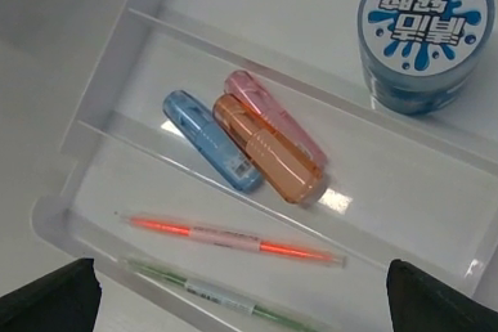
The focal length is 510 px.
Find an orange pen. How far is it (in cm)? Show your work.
Pixel: (230, 237)
Opposite edges: (127, 220), (343, 260)
Span in the image = √((343 − 127)² + (260 − 220)²) = 220 px
True span ≈ 14.9 cm
Distance = focal length × true span / span in the image = 510 × 14.9 / 220 = 34.5 cm
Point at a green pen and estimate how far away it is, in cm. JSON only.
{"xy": [225, 295], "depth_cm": 32.6}
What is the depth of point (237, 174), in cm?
31.7
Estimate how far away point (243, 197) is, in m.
0.328
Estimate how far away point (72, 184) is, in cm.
35.7
